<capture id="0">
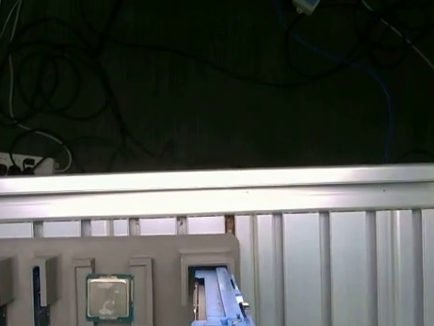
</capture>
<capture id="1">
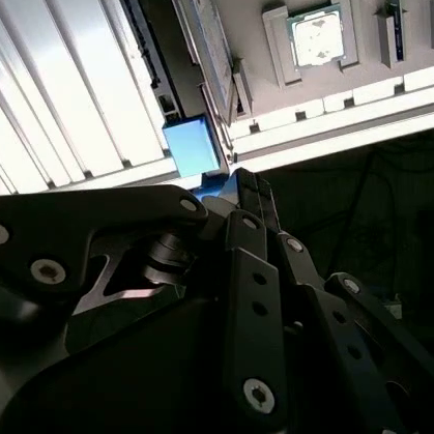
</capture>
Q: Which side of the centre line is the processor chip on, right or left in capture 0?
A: left
